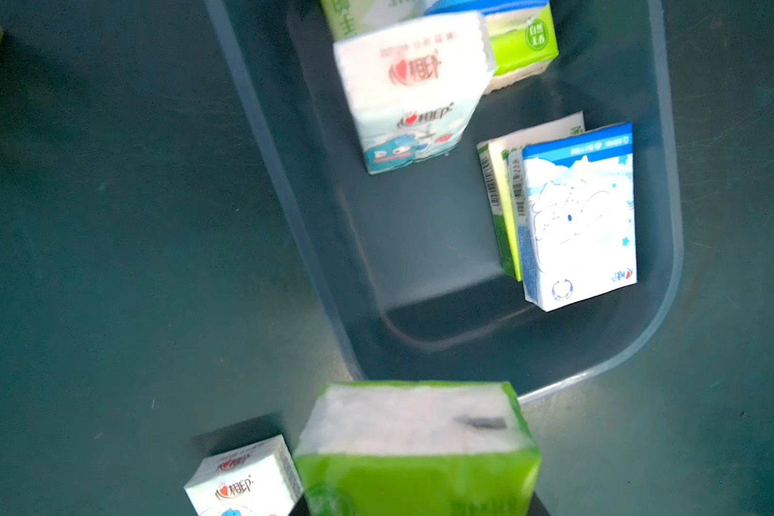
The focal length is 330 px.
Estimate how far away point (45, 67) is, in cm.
16.1
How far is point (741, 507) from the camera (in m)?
0.28
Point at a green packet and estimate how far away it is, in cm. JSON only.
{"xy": [524, 39], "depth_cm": 16.1}
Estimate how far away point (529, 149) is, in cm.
14.9
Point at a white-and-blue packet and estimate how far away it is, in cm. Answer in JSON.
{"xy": [577, 220], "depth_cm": 15.6}
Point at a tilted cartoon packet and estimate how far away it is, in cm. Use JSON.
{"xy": [413, 94], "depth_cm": 11.7}
